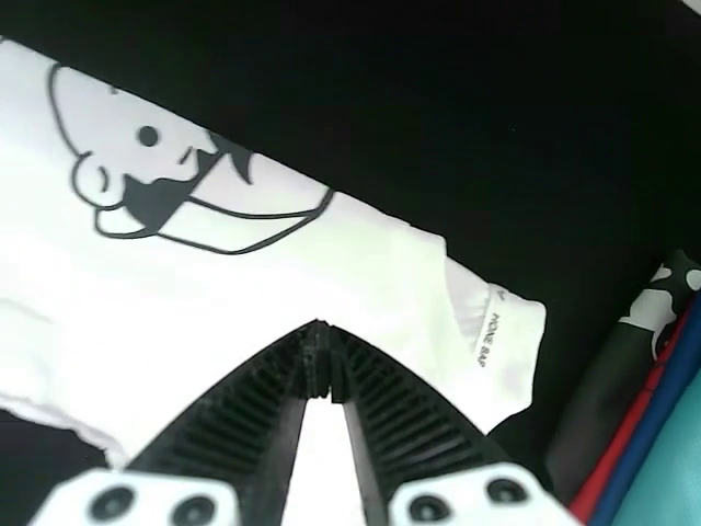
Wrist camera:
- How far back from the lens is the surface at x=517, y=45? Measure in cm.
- Approx. 25.7 cm.
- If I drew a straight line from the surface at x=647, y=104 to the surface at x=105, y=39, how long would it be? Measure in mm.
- Approx. 277 mm.
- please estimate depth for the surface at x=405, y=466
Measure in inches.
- Approx. 3.3 in.
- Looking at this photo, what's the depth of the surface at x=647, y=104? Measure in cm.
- Approx. 26.5 cm.
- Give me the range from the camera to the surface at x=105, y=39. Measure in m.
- Approx. 0.237 m.
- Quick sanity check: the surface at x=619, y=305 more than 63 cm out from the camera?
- Nope.
